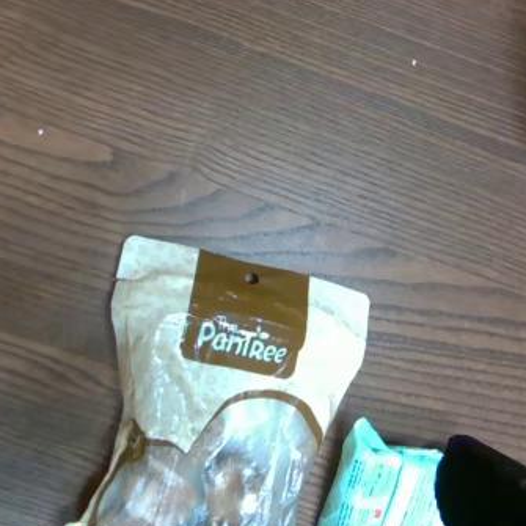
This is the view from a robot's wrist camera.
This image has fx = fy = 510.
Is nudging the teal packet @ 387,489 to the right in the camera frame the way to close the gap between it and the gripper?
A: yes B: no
B
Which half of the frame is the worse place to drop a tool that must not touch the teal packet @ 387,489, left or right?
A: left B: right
B
